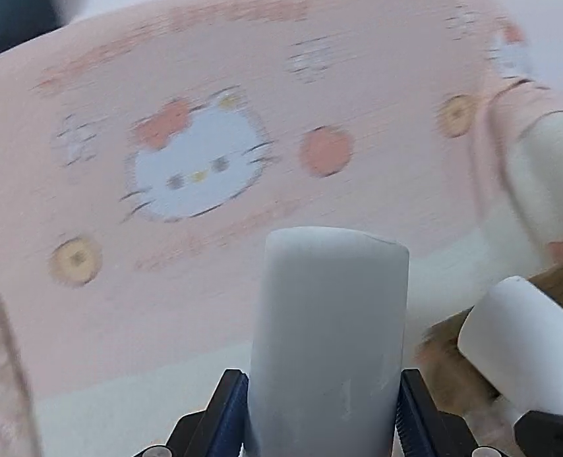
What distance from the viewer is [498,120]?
1.643 ft

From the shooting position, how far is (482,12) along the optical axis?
0.524 meters

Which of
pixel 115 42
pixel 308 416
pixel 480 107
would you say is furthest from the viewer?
pixel 480 107

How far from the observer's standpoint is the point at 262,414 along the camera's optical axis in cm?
9.9

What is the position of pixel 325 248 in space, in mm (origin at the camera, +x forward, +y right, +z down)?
(102, 11, 5)

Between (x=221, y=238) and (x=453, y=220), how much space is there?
34.0 cm

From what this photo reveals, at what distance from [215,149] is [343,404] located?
17.73 inches

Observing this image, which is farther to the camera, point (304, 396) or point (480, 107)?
point (480, 107)

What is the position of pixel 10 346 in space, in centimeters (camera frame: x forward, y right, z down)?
(48.6, -40.8, 15.7)

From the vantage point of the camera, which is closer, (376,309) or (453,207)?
(376,309)

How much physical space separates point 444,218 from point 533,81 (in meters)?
0.259

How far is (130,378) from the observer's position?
1.623 feet

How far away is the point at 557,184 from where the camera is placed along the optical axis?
1.422ft

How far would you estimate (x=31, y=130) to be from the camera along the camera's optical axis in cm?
44.2

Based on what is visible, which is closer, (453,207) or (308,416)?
(308,416)

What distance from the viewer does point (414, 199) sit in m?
0.564

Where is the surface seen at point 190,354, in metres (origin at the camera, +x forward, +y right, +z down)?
(0.514, -0.125, 0.165)

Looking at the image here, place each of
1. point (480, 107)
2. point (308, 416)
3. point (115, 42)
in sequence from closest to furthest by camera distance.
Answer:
point (308, 416), point (115, 42), point (480, 107)

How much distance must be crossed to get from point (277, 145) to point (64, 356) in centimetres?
41.7

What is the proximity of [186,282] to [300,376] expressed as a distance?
0.454m

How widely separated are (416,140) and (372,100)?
0.088 meters

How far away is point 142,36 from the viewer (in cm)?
44.3

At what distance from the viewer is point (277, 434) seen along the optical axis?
95 mm
